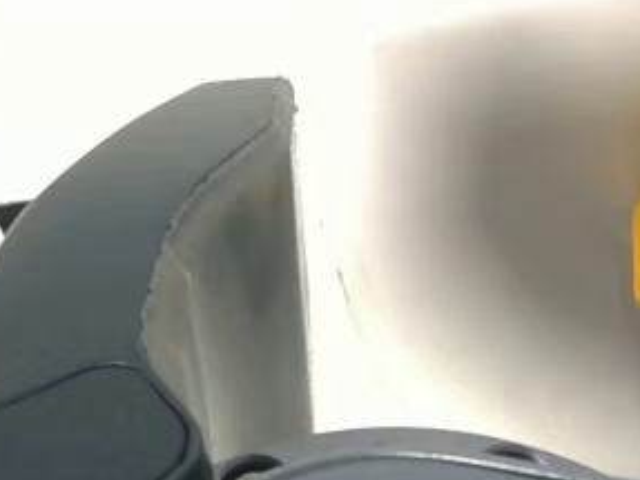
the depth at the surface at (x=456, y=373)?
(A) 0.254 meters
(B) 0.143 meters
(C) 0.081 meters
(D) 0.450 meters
A
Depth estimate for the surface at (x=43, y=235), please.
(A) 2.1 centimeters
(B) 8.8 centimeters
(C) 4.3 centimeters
B
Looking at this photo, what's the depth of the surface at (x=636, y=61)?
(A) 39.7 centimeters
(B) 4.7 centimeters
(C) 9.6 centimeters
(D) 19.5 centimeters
D
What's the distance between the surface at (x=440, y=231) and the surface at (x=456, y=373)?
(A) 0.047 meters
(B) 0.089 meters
A
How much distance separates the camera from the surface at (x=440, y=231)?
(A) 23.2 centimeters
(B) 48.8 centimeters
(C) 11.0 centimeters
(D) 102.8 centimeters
A
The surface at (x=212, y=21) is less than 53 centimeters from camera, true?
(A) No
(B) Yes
B
